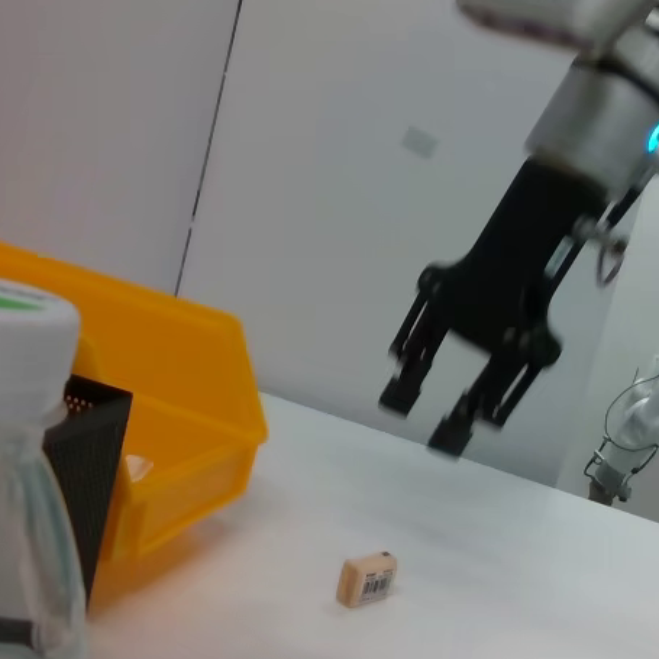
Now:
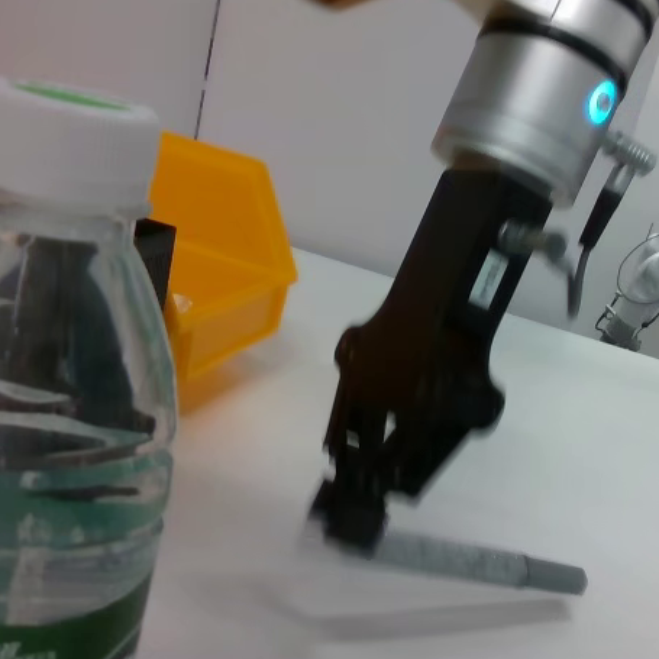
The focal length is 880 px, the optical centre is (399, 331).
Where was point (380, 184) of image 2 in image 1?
[361, 334]
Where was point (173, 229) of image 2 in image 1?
[129, 395]
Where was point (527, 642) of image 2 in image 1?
out of view
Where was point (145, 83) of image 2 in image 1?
[129, 234]
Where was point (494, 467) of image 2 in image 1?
[472, 649]
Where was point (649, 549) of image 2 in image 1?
out of view
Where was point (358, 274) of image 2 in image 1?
[336, 424]
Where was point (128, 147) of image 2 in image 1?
[36, 352]
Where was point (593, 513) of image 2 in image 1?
out of view
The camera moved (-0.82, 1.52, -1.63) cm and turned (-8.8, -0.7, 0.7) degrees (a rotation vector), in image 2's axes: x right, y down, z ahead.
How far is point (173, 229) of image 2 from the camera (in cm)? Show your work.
Same point in image 1: (129, 395)
Lens distortion: small
With the camera's turn undone = (129, 395) rotated by (8.8, 0.7, -0.7) degrees = (141, 263)
Disparity in y = 263 - 229 = 34 px
Pixels from centre = 263 - 331 = -68 px
Depth = (focal length · move down - pixels from centre · move ahead) / disparity = (880 · 1.52 - (-68) · (-1.63)) / 34 = (1337.6 - 110.84) / 34 = 1226.76 / 34 = 36.1 cm
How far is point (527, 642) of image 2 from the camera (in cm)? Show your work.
Same point in image 1: out of view, so can't triangulate
Depth ≈ 34.8 cm
